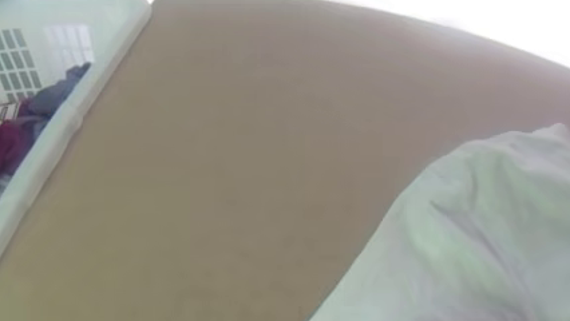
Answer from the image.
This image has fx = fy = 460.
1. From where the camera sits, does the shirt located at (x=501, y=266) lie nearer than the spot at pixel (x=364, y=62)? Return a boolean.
True
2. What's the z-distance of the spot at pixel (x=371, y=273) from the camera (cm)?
31.3 cm
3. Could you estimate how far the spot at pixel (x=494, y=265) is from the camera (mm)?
324 mm
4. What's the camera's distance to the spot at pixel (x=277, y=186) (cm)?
35.9 cm
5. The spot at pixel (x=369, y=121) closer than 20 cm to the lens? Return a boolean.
False
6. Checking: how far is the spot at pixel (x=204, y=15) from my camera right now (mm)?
525 mm
